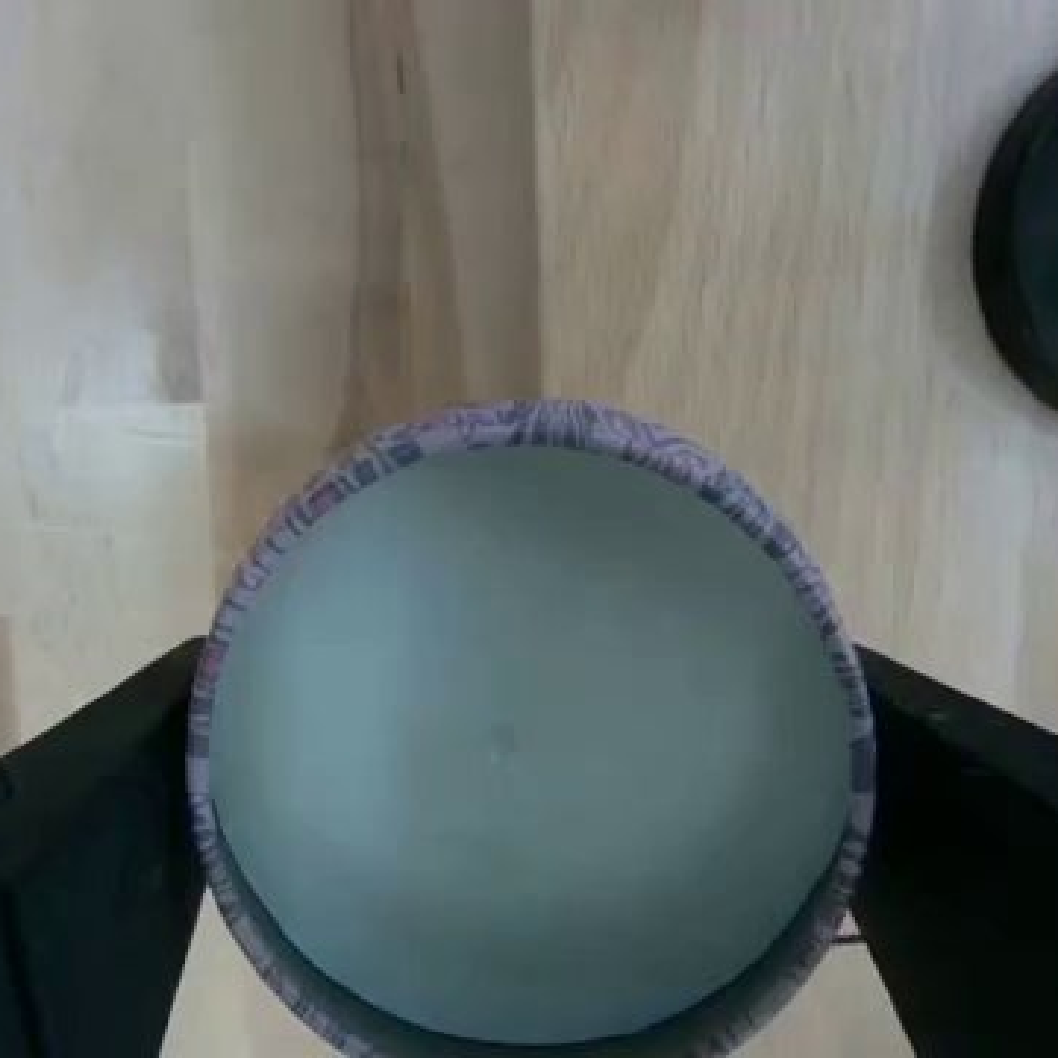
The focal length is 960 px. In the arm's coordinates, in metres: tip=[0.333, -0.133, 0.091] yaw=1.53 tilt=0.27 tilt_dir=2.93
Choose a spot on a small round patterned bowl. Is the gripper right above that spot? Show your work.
Small round patterned bowl: pixel (533, 739)
Spot straight below the gripper: (533, 691)
Error right in the picture ≈ -0.003 m
Error up in the picture ≈ 0.001 m
Picture right, in the arm's axes = (cos(yaw), sin(yaw)) = (cos(1.53), sin(1.53)) = (0.041, 0.999)
Picture up, in the arm's axes = (-sin(yaw), cos(yaw)) = (-0.999, 0.041)
Move = error right · picture right + error up · picture up = -0.003 · (0.041, 0.999) + 0.001 · (-0.999, 0.041) = (-0.001, -0.003) m
Goal = tip + move = (0.333, -0.133) + (-0.001, -0.003) = (0.332, -0.136) m
Length of the move = √((-0.001)² + (-0.003)²) = 0.003 m
Lined up (within 0.02 m)? 0.003 < 0.02, so yes
